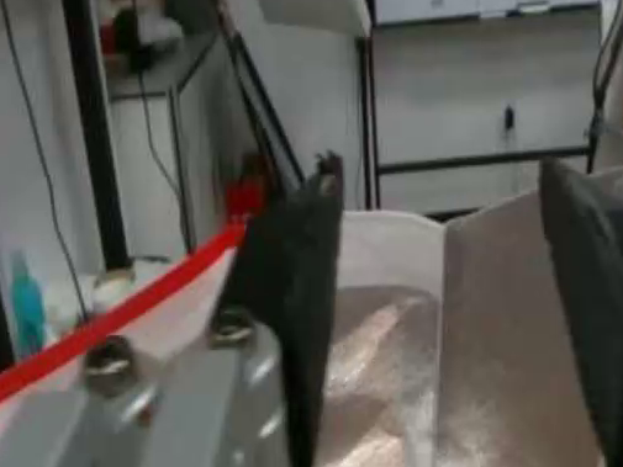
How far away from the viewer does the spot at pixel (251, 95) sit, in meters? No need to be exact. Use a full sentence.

The spot at pixel (251, 95) has a depth from the camera of 2.84 meters.

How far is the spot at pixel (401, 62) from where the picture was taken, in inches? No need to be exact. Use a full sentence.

The camera is separated from the spot at pixel (401, 62) by 115 inches.

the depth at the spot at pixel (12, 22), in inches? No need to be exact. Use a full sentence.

The distance between the lens and the spot at pixel (12, 22) is 47 inches.

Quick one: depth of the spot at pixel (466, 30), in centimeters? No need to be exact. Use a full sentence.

Seen from the camera, the spot at pixel (466, 30) lies at a depth of 288 centimeters.

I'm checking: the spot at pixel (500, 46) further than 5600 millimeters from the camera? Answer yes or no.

no

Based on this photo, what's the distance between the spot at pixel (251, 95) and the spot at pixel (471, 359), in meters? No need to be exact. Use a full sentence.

Measured point to point, the spot at pixel (251, 95) and the spot at pixel (471, 359) are 2.62 meters apart.

